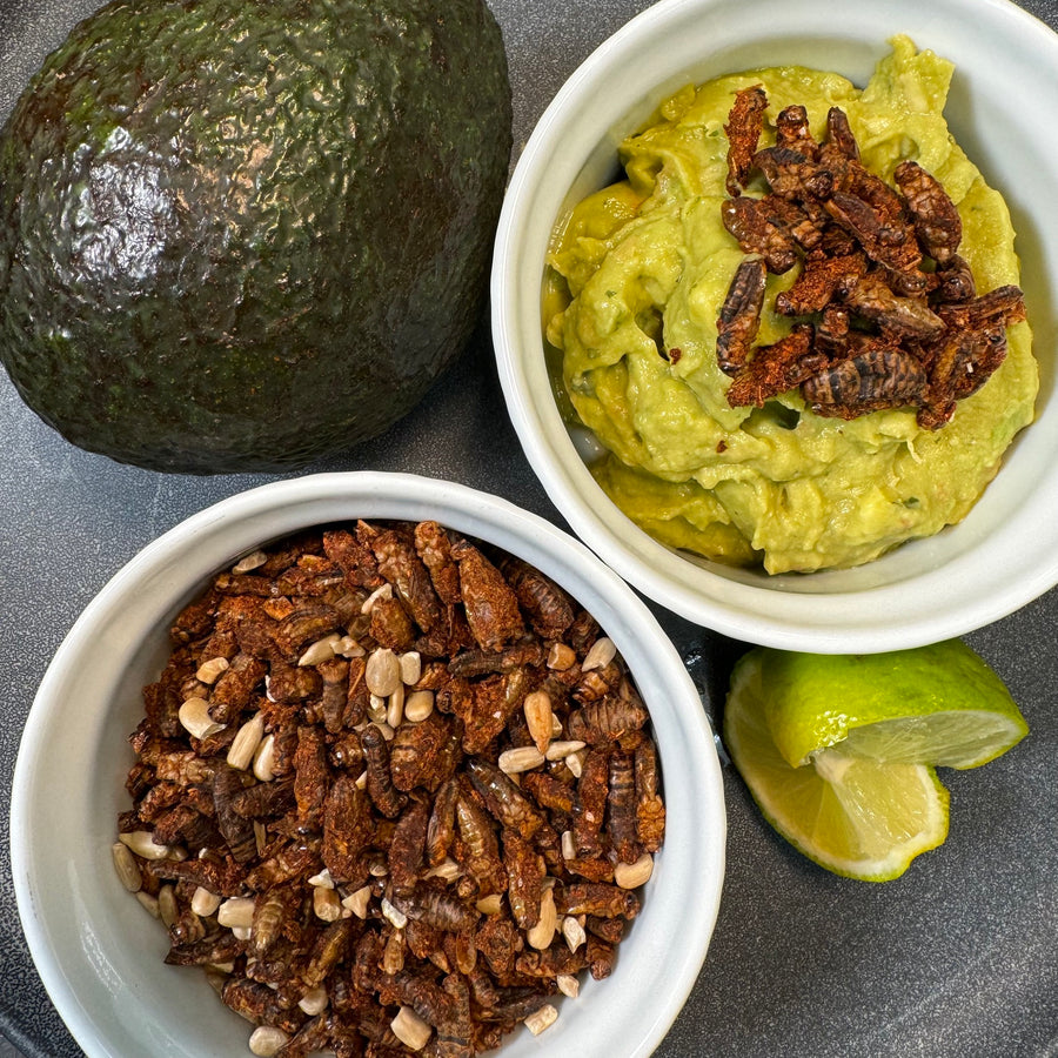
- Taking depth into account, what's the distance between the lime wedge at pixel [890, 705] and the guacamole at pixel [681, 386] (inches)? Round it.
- approximately 2 inches
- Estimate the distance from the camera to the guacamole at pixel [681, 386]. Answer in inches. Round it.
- approximately 8 inches
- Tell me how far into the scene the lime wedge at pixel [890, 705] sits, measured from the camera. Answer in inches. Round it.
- approximately 9 inches
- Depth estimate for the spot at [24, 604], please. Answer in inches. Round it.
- approximately 10 inches
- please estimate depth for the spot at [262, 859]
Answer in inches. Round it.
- approximately 9 inches
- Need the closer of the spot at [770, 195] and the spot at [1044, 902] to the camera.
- the spot at [770, 195]
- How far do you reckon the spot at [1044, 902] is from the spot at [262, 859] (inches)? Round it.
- approximately 5 inches
